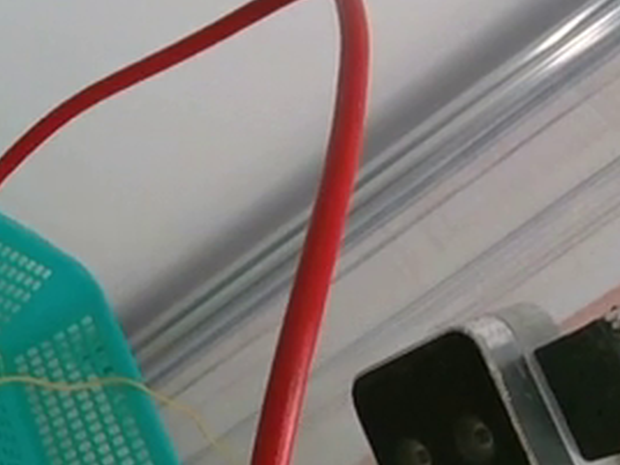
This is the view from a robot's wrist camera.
> Which one is closer to the lens, pixel (10, 68) or pixel (544, 440), in this image? Return JSON.
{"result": "pixel (544, 440)"}
> Please report the distance between the lens and pixel (156, 193). Measure in millimetres. Return JSON.
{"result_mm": 931}
> Judge whether pixel (570, 255) lies more than 500 mm away from the camera. Return JSON.
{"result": true}
> How far does the camera sit from pixel (424, 244)? Measure in millimetres. Return JSON.
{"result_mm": 941}
> In this picture, how far from the camera is pixel (475, 170)? Measure in millimetres. Return JSON.
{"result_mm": 951}
> depth from camera for pixel (135, 244)
Measure in millimetres. Return JSON.
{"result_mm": 974}
> Checking: how far is pixel (544, 440) from pixel (424, 244)? Measure in millimetres. Return JSON.
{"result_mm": 775}
